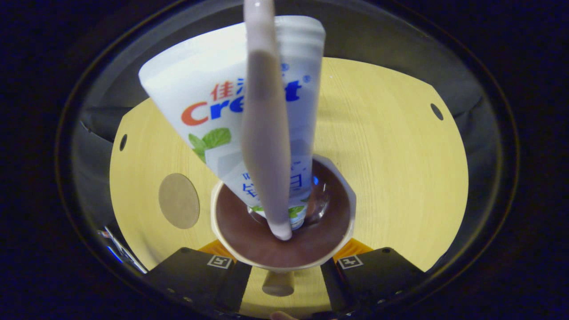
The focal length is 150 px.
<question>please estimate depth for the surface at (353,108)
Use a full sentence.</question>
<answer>The camera is separated from the surface at (353,108) by 19.7 centimeters.</answer>
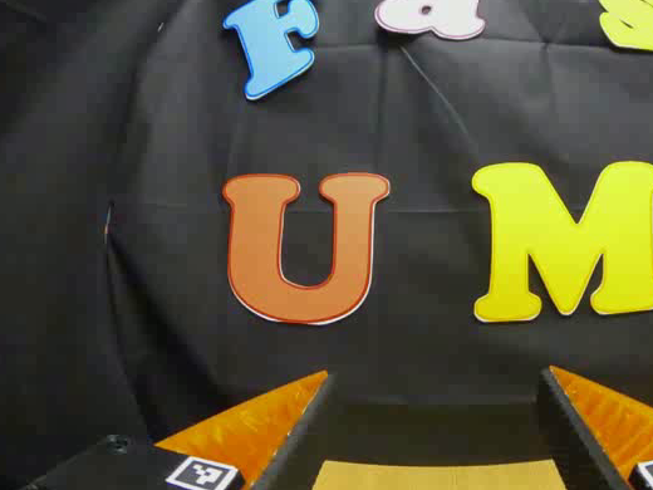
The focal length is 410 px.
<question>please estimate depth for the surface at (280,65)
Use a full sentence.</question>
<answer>The camera is separated from the surface at (280,65) by 70.3 centimeters.</answer>
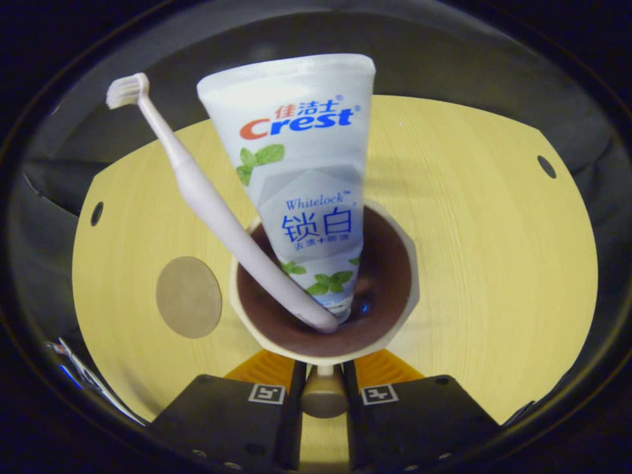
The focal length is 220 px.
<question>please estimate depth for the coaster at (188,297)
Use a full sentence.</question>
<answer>The camera is separated from the coaster at (188,297) by 18.8 centimeters.</answer>
